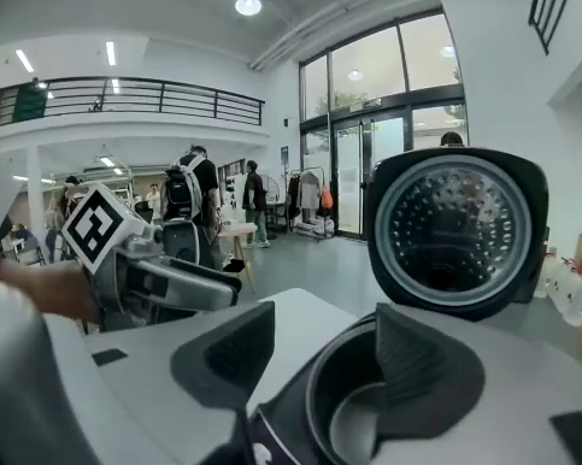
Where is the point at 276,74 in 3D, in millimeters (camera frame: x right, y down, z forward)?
(-552, -4171, 3872)

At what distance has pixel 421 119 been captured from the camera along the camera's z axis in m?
2.12

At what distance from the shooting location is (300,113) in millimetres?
3932

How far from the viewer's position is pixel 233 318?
75 millimetres

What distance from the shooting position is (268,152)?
4.66m

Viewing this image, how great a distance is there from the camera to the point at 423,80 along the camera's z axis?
183.3 centimetres

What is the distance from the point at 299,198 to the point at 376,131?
2037mm

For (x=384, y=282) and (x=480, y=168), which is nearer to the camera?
(x=480, y=168)

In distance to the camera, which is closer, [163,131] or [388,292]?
[388,292]

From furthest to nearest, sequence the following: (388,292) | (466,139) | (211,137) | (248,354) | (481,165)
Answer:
(211,137), (466,139), (388,292), (481,165), (248,354)

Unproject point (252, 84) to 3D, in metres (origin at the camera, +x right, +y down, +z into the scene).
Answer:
(-1.205, -3.958, 4.091)

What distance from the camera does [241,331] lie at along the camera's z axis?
7.4 cm

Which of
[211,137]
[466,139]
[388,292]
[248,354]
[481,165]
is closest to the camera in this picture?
[248,354]

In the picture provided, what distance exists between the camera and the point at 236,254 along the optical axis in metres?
2.18

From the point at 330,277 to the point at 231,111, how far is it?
4448 millimetres

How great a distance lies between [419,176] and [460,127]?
3.08 m

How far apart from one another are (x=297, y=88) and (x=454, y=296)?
4.95 metres

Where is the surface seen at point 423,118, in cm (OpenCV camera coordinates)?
(206.1, -182.0, 208.1)

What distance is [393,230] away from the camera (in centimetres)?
26.1

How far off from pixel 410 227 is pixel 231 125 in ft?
15.62

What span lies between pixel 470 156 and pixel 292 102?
15.445ft

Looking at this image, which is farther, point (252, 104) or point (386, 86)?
point (252, 104)

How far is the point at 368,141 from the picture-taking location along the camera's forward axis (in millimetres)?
2931
